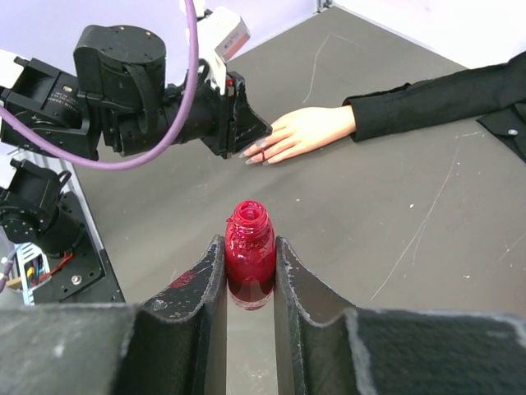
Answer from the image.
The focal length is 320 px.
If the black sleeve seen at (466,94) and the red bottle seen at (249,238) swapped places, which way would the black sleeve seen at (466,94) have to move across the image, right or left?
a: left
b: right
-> a
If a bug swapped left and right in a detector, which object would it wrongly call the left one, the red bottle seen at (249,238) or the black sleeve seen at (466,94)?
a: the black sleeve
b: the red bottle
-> a
